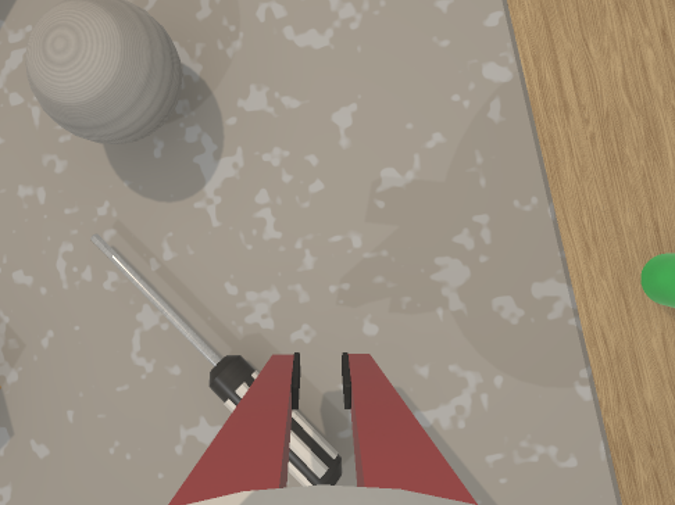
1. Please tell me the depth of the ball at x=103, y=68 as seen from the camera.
That's 12.6 centimetres.
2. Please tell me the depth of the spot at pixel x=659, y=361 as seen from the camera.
That's 86.7 centimetres.
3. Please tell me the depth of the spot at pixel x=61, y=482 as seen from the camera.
That's 17.2 centimetres.
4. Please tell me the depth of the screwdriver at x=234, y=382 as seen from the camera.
That's 14.9 centimetres.
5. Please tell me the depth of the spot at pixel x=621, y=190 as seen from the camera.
That's 86.9 centimetres.
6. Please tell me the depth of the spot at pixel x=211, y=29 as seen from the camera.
That's 16.3 centimetres.
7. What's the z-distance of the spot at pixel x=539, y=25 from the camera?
The spot at pixel x=539, y=25 sits about 88.1 centimetres away.
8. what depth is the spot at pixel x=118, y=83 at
The spot at pixel x=118, y=83 sits about 12.9 centimetres away.
